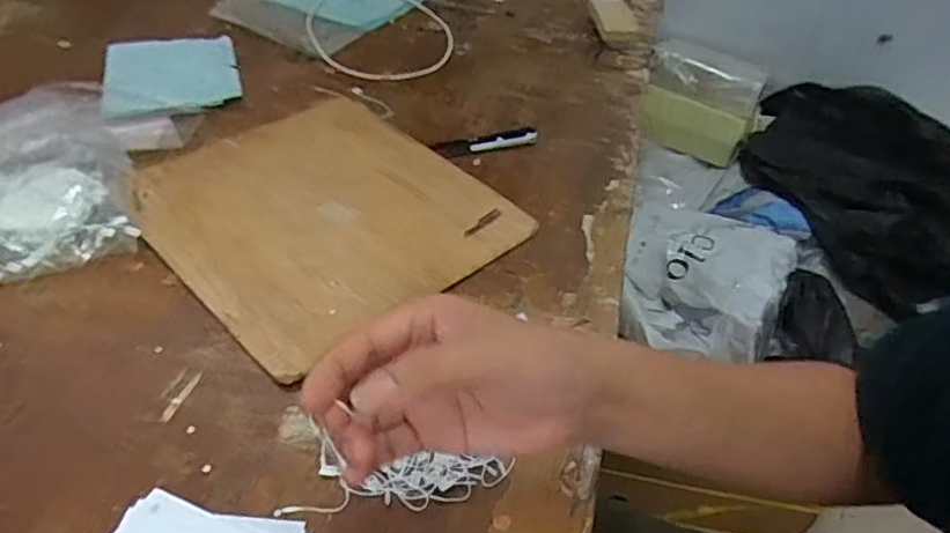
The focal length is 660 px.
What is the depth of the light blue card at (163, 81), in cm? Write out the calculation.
Edges: (101, 85), (240, 75)
Real span ≈ 14.1 cm
Span in the image = √((240 - 101)² + (85 - 75)²) = 139 px
Distance = focal length · real span / span in the image = 660 · 14.1 / 139 = 66.9 cm
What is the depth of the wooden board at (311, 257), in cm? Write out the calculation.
Edges: (135, 178), (536, 229)
Real span ≈ 34.1 cm
Span in the image = √((536 - 135)² + (229 - 178)²) = 404 px
Distance = focal length · real span / span in the image = 660 · 34.1 / 404 = 55.7 cm
